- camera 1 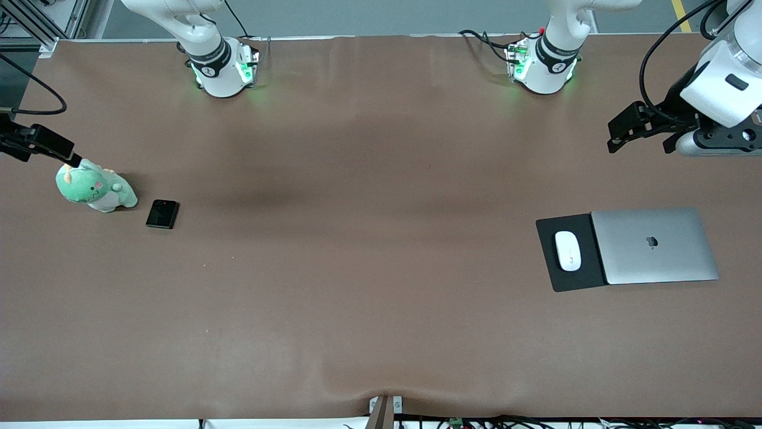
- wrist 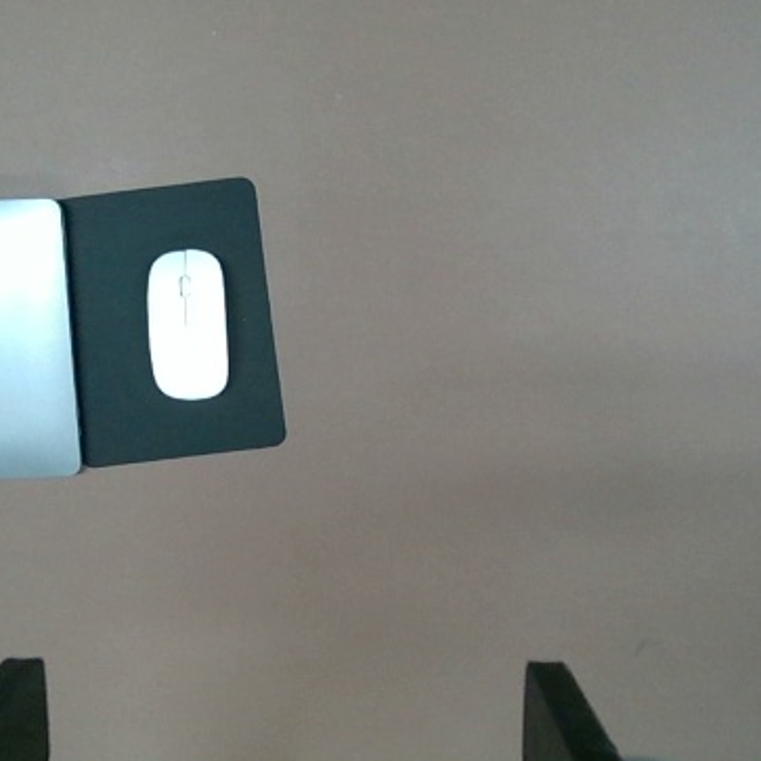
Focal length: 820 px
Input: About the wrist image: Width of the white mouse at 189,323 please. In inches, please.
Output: 2.3 inches
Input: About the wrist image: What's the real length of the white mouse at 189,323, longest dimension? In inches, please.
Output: 4.5 inches
